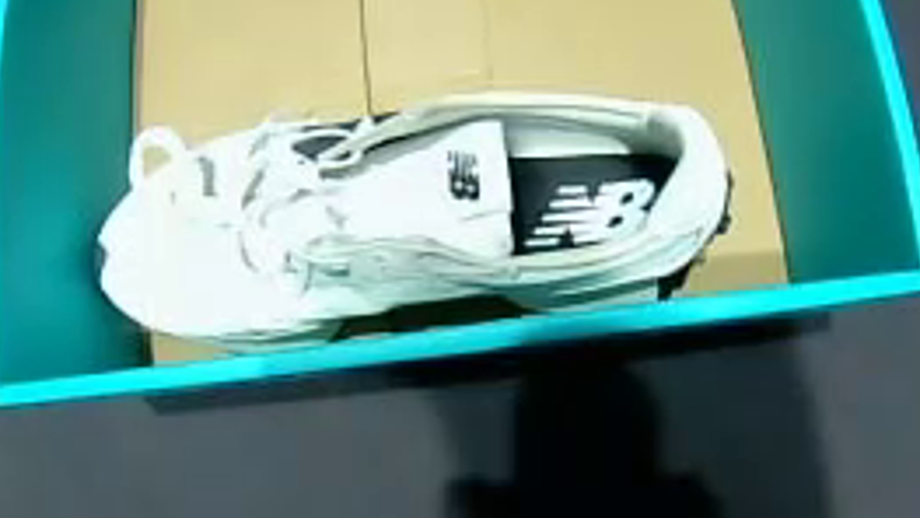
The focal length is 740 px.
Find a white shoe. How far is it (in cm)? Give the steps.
Pixel: (414, 222)
Edges: (402, 113), (424, 307)
Size in pixels = sqrt((424 - 402)^2 + (307 - 113)^2) = 195 px
Real size: about 7.8 cm
Depth = focal length * real size / size in pixels = 740 * 7.8 / 195 = 29.6 cm
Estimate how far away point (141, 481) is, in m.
0.369
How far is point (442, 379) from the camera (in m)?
0.378
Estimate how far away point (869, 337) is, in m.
0.389
